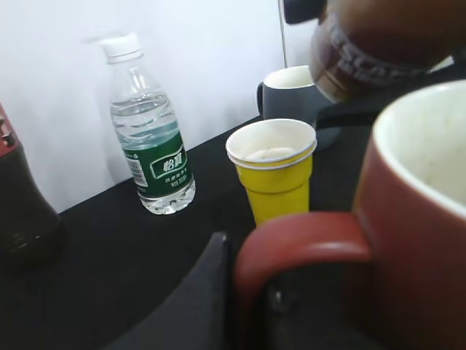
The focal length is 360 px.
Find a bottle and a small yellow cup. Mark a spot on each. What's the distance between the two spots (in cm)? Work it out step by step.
Bottle: at (141, 109), depth ≈ 32.5 cm
Small yellow cup: at (271, 151), depth ≈ 31.8 cm
Gap in the image plane ≈ 12.3 cm
Depth gap = 32.5 − 31.8 = 0.7 cm
Distance = √(gap in the image plane² + depth gap²) = √(12.3² + 0.7²) = 12.3 cm
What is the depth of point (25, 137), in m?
0.375
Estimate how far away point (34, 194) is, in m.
0.322
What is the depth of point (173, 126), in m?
0.347
